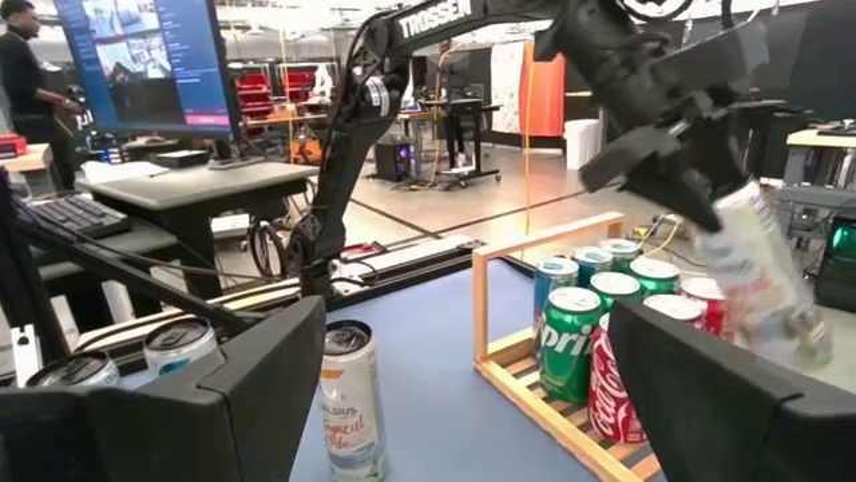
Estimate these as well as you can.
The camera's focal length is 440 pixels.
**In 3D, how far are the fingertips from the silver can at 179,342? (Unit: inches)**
~14.5 inches

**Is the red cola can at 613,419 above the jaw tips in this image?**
no

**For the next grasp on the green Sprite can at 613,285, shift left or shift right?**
right

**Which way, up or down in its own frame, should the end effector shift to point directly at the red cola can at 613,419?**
down

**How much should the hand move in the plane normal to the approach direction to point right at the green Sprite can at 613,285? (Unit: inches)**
right: 7.8 inches and down: 6.5 inches

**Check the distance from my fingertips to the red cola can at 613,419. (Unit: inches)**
~15.7 inches

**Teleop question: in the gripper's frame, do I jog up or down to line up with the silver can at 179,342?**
down

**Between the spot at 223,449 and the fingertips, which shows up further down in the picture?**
the spot at 223,449

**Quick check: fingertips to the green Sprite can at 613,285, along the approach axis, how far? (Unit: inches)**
~14.0 inches

